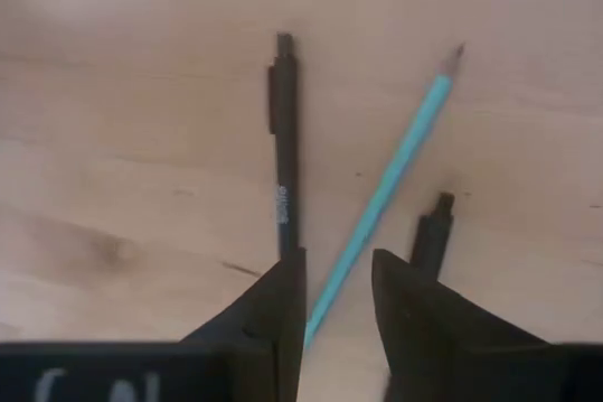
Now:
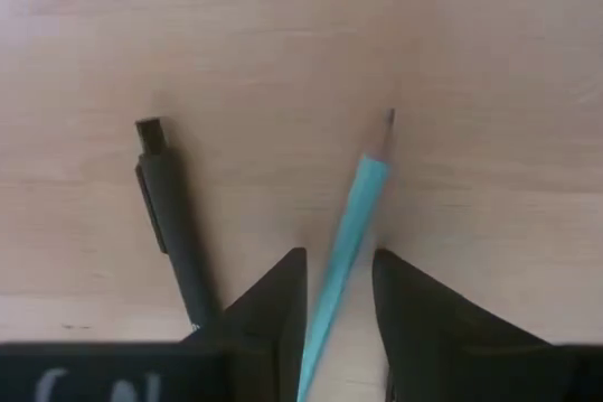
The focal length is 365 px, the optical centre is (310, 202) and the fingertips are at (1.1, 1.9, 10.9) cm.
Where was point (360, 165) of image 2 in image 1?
[433, 86]
